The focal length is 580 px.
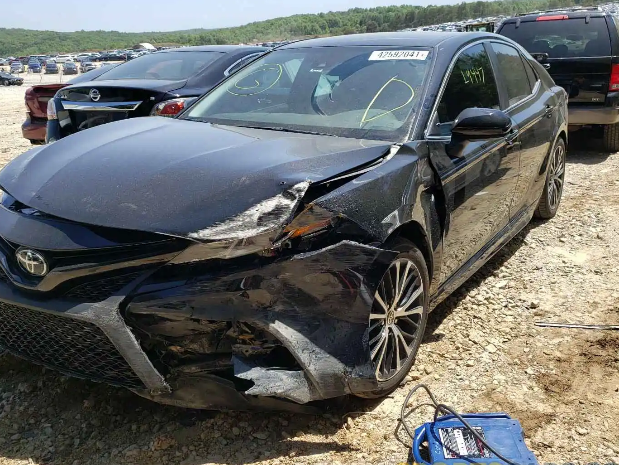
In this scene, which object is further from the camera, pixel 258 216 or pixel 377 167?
pixel 377 167

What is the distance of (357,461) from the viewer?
2442 mm

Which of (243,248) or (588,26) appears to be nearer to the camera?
(243,248)

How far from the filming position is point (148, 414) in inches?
107

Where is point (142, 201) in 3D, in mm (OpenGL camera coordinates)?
(-670, 124, -2297)

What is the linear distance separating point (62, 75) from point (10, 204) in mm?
50086

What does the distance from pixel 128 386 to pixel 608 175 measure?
668 cm

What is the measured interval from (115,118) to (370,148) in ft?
13.5

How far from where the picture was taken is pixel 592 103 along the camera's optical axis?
7.64 meters

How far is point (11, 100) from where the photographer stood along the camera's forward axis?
2482cm

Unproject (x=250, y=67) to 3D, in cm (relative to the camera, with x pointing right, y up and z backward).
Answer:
(-42, 116, -404)

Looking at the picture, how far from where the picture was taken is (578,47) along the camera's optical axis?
7714 mm

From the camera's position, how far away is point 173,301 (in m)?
2.14

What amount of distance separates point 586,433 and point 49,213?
2529 mm

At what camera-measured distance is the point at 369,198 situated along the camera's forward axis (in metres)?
2.47

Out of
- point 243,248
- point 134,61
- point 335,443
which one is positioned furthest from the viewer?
point 134,61

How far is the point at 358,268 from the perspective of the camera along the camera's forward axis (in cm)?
236

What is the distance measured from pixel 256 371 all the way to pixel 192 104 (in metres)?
2.24

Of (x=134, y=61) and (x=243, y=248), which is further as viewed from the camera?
(x=134, y=61)

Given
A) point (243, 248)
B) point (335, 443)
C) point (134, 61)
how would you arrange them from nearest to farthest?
point (243, 248) < point (335, 443) < point (134, 61)

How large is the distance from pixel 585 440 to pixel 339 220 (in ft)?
4.88

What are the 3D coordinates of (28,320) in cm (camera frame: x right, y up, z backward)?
(-117, -37, -238)

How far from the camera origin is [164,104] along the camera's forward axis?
592 centimetres
